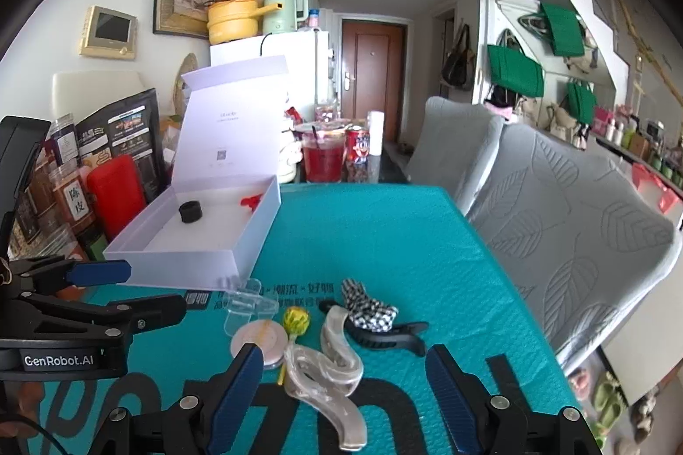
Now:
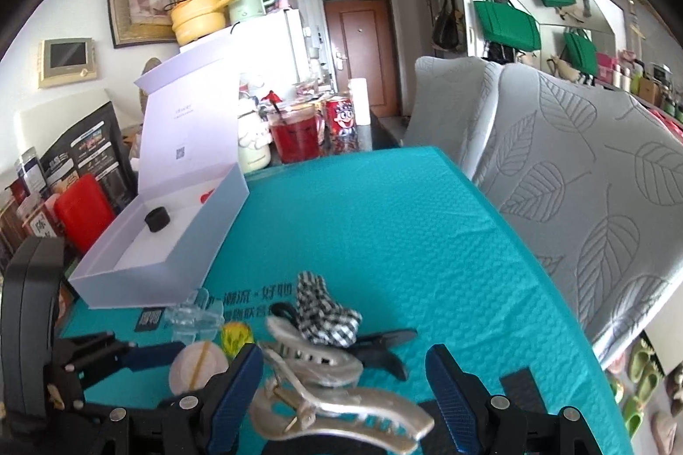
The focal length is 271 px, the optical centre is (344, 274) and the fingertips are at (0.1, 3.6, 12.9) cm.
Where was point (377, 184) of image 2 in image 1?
[394, 214]
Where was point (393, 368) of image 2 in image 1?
[414, 347]
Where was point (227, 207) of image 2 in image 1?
[268, 214]
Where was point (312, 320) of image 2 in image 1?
[364, 311]
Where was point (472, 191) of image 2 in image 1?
[469, 229]
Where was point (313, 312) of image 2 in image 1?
[365, 306]
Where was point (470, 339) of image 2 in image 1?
[464, 333]
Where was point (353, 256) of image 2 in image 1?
[379, 269]
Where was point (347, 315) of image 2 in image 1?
[389, 309]
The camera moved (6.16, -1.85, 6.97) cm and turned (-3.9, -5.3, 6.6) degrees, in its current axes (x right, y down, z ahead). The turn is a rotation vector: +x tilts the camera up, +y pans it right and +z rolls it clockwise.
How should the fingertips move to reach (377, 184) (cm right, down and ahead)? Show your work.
Match in image 1: (394, 214)
Lens distortion: small
Corrected for the turn = (394, 214) rotated by (3.9, 5.3, -6.6) degrees = (413, 186)
Shift in x = 413 - 377 = 36 px
Pixels from centre = 413 - 344 = 69 px
Depth = (focal length * move right - pixels from centre * move ahead) / shift = (271 * 6.16 - 69 * 6.97) / 36 = (1669.36 - 480.93) / 36 = 1188.43 / 36 = 33.0 cm
Right of the camera: about 4.3 cm
Down from the camera: about -11.5 cm
Offset = (right, down, depth) - fingertips = (4.3, -11.5, 33.0) - (0.1, 3.6, 12.9) = (4.2, -15.1, 20.1) cm
If I closed now, would that point be between the fingertips? no
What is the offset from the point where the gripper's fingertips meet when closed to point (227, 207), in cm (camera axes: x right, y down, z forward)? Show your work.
Match in image 1: (268, 214)
Lens distortion: too large to triangulate
Depth: about 31.5 cm
Right of the camera: about -14.9 cm
Down from the camera: about -8.5 cm
Offset = (right, down, depth) - fingertips = (-14.9, -8.5, 31.5) - (0.1, 3.6, 12.9) = (-15.0, -12.1, 18.6) cm
If I closed now, would that point be between the fingertips? no
